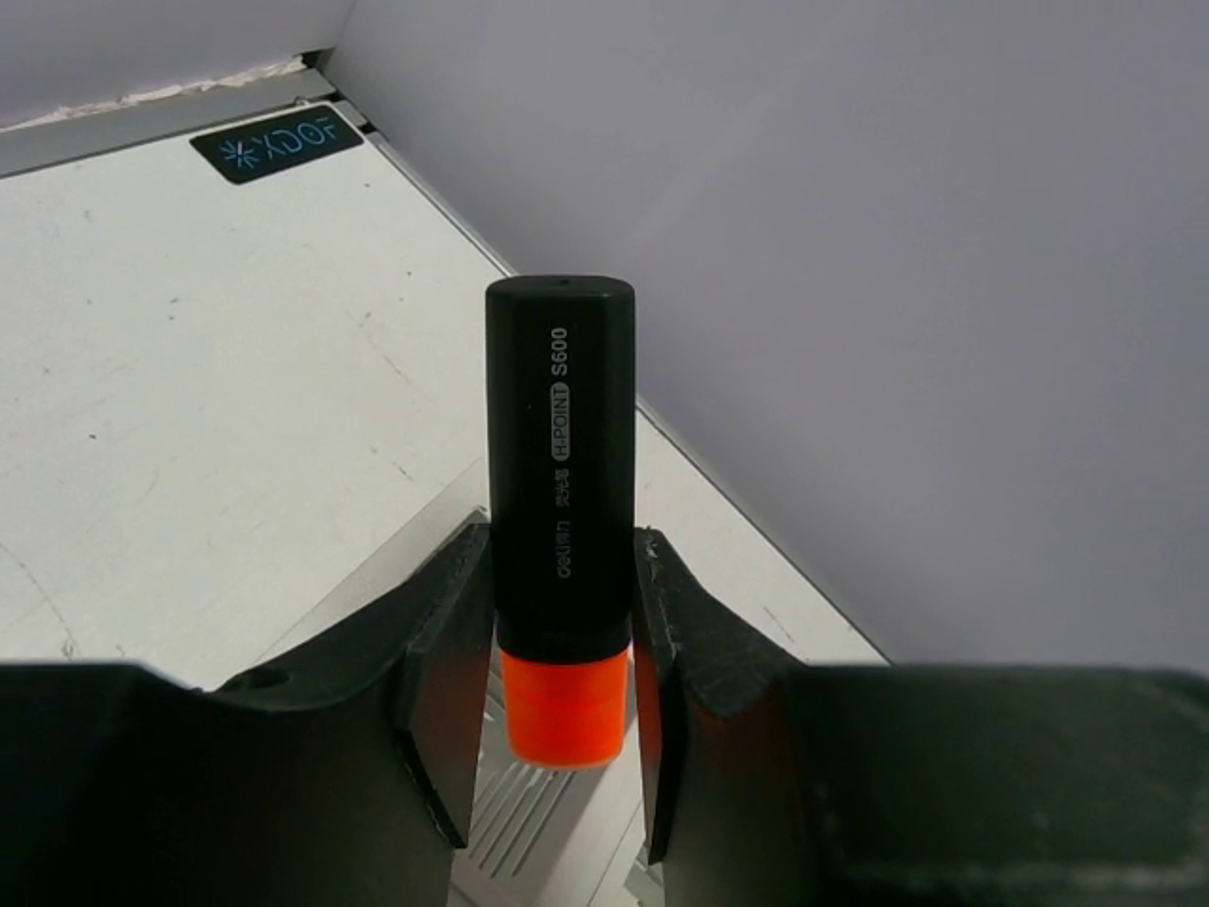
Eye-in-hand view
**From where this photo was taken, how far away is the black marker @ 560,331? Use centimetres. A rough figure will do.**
~12cm

